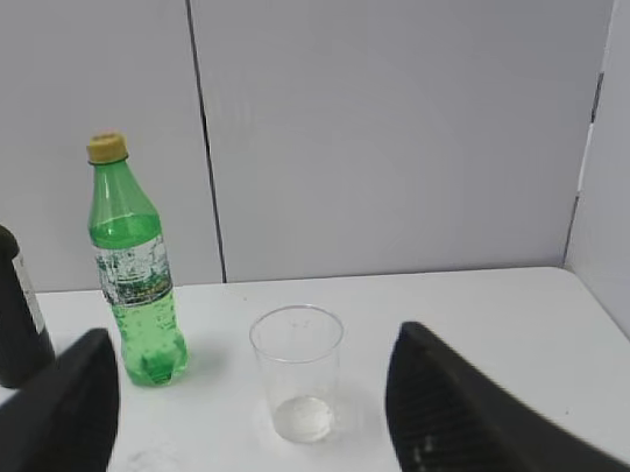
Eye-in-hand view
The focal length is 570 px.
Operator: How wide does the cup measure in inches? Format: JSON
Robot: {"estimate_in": 2.2}
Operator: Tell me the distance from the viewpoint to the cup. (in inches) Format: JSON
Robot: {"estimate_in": 18.7}
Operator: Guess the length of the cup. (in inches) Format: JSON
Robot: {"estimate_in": 4.3}
